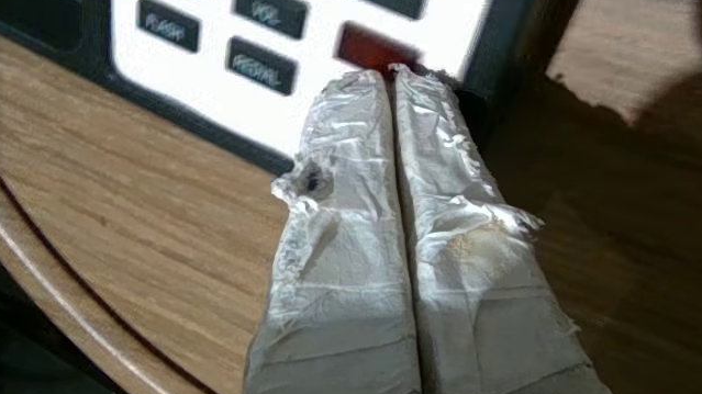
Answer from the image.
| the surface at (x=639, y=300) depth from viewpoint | 151 mm. |
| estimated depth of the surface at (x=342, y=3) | 122 mm. |
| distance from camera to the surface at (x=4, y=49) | 199 mm. |
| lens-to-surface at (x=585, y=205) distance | 148 mm. |
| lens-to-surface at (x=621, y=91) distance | 138 mm. |
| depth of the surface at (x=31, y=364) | 474 mm. |
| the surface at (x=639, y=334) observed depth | 154 mm. |
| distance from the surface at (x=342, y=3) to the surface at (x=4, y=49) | 126 mm. |
